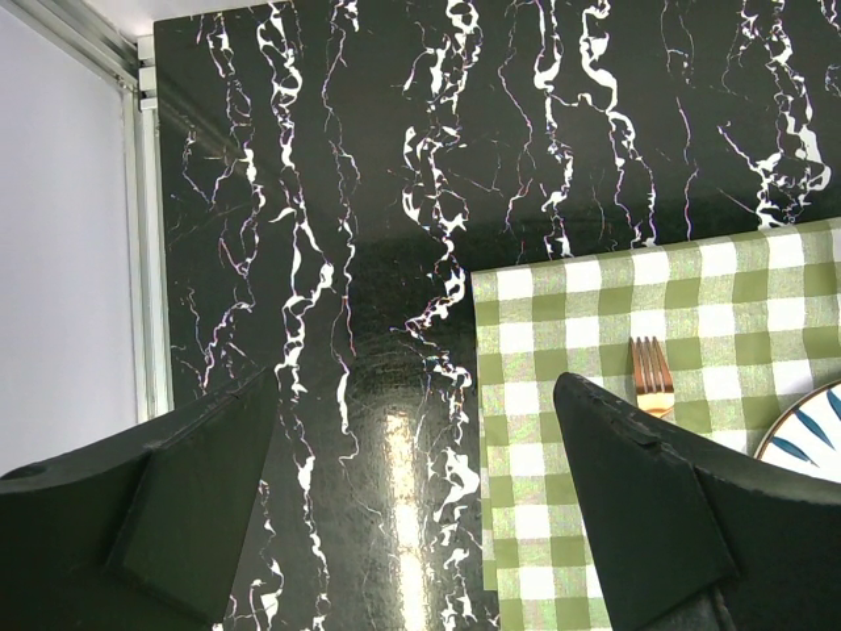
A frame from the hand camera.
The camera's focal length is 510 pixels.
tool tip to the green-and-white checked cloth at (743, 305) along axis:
0.176 meters
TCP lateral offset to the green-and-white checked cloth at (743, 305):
0.242 meters to the right
